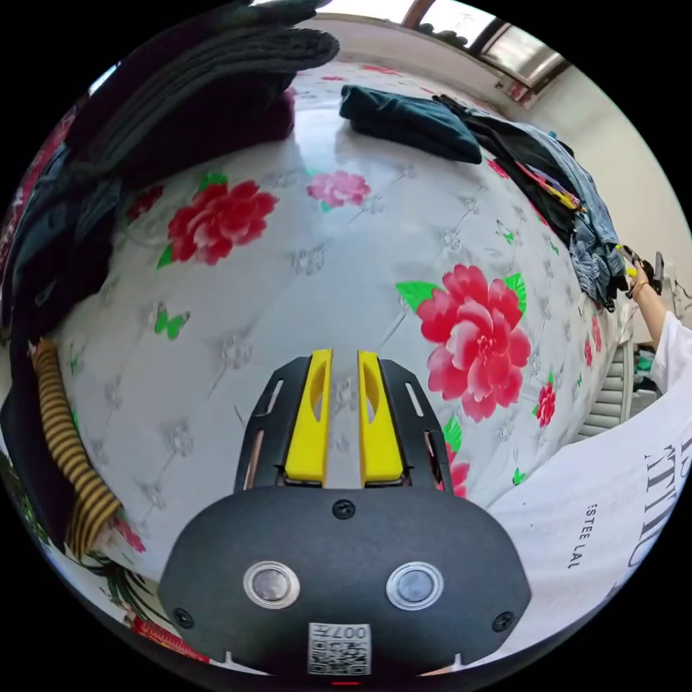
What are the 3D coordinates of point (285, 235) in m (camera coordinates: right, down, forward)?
(-0.063, -0.114, 0.175)

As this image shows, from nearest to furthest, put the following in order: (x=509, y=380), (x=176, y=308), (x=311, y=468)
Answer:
(x=311, y=468) < (x=176, y=308) < (x=509, y=380)

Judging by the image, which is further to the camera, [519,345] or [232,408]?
[519,345]

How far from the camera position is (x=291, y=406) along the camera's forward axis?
3.22 inches

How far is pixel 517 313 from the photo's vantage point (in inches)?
8.35

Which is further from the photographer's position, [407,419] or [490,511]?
[490,511]

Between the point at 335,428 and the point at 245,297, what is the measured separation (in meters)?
0.138

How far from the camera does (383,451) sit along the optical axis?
68 millimetres

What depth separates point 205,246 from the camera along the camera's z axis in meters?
0.160

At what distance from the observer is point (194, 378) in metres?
0.148

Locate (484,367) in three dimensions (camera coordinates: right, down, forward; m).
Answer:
(0.148, 0.017, 0.193)

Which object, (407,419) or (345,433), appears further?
(345,433)

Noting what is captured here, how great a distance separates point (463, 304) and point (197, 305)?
0.877ft

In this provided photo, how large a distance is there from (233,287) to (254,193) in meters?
0.123

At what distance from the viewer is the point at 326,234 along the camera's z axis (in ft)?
0.596

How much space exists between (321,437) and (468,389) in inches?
6.93

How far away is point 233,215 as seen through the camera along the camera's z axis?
16.8 centimetres

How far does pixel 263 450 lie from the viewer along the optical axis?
0.065 m

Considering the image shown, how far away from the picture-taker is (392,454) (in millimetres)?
67

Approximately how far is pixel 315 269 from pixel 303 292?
26 millimetres

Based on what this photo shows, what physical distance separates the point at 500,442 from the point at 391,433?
8.64 inches

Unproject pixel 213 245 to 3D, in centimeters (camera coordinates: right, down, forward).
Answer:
(-13.8, -10.8, 16.2)

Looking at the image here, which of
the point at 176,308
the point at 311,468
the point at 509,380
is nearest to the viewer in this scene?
the point at 311,468
